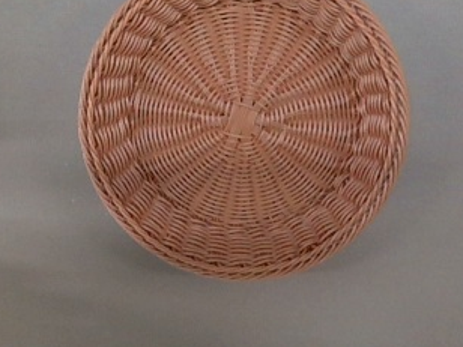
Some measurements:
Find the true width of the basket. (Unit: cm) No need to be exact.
29
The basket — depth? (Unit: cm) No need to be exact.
55
